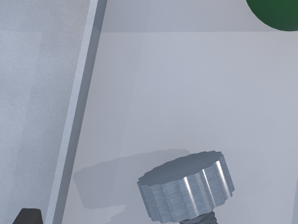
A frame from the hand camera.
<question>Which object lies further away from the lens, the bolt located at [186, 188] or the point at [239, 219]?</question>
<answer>point at [239, 219]</answer>
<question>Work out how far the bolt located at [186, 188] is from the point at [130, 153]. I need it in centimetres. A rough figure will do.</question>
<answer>4</answer>
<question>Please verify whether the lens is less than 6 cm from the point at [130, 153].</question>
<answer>no</answer>
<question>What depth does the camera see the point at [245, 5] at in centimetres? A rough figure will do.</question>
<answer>15</answer>
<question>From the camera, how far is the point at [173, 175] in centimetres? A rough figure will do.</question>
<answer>12</answer>
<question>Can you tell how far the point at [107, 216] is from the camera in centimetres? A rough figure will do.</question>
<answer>15</answer>
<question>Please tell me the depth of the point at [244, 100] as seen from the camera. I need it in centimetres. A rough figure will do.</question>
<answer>15</answer>
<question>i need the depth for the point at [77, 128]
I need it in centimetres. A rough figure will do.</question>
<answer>14</answer>
